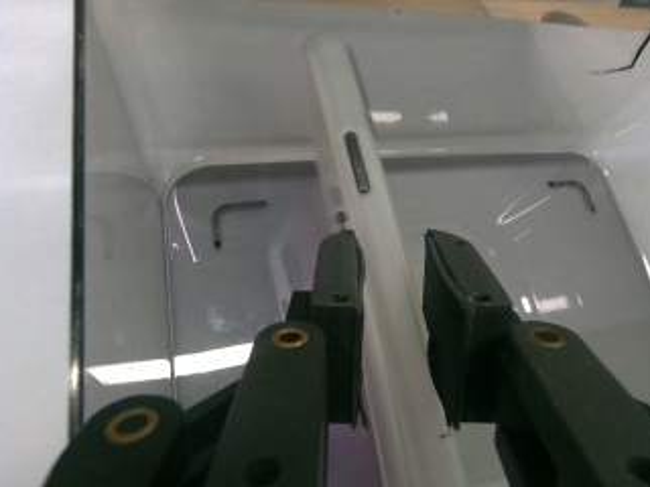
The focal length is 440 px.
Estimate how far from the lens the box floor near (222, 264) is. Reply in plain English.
The box floor near (222, 264) sits about 17.2 centimetres away.
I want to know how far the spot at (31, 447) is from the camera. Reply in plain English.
It's about 13.9 centimetres away.
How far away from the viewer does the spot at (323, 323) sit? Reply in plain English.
Looks like 7.9 centimetres.
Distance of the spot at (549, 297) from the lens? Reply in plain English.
The camera is 19.6 centimetres from the spot at (549, 297).
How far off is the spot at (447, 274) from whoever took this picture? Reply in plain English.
I'd estimate 8.7 centimetres.
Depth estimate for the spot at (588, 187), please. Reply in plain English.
Looks like 22.6 centimetres.
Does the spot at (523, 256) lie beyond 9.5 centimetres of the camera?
Yes
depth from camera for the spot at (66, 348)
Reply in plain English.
Roughly 15.2 centimetres from the viewpoint.
